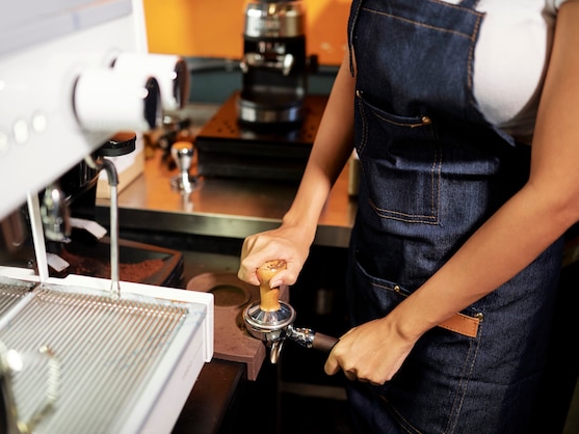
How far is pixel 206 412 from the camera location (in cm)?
84

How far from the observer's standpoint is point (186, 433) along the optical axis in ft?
2.64

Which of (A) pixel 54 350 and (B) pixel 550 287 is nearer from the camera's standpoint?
(A) pixel 54 350

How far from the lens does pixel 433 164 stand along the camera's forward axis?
3.10ft

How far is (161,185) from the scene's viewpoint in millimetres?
1534

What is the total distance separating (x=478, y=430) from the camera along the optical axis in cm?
108

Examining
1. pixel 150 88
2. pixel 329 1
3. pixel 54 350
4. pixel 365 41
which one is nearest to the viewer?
pixel 150 88

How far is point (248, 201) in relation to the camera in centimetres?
145

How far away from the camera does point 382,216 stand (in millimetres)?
1031

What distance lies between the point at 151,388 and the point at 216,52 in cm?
140

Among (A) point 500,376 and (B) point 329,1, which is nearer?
(A) point 500,376

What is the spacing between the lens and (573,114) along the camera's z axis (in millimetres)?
727

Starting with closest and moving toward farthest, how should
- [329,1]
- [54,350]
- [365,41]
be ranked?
[54,350] < [365,41] < [329,1]

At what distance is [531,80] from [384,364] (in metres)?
0.45

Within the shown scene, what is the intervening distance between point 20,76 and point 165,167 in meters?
1.11

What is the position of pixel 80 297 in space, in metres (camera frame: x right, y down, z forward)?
(-0.28, 0.11, 0.82)

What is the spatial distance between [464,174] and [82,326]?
22.7 inches

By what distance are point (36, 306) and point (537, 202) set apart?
65 cm

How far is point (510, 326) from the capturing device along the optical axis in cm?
101

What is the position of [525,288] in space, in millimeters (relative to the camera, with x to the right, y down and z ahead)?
(371, 112, 990)

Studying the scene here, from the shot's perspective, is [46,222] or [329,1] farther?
[329,1]

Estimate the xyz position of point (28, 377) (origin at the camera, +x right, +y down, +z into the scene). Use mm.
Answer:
(-287, 177, 684)

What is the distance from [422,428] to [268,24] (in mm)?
936
